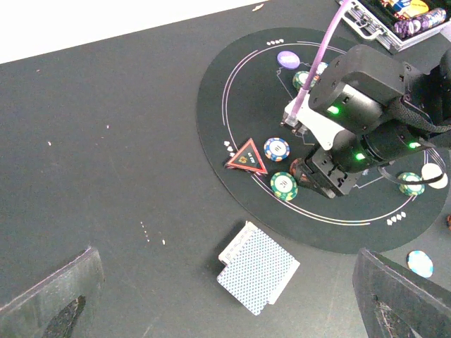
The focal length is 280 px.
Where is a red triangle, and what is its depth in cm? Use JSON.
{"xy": [246, 158], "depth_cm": 43.5}
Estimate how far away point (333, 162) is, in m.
0.35
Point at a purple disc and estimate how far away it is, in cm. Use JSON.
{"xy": [289, 60], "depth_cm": 55.8}
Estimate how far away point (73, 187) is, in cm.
38.7
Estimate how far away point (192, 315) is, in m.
0.34
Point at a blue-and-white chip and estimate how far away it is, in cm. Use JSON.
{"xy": [420, 264], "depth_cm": 41.7}
